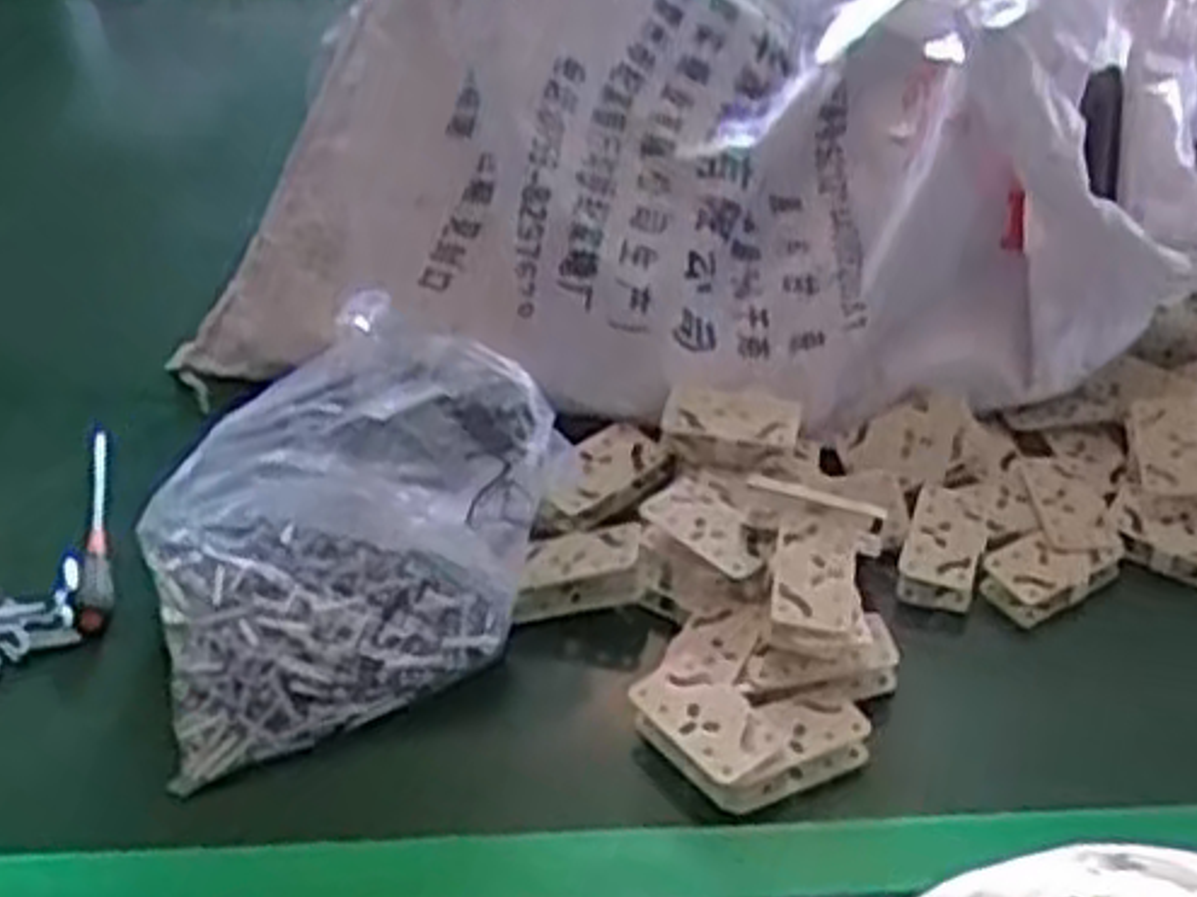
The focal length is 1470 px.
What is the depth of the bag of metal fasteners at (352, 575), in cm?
76.1
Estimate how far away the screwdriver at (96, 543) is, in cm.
82.5
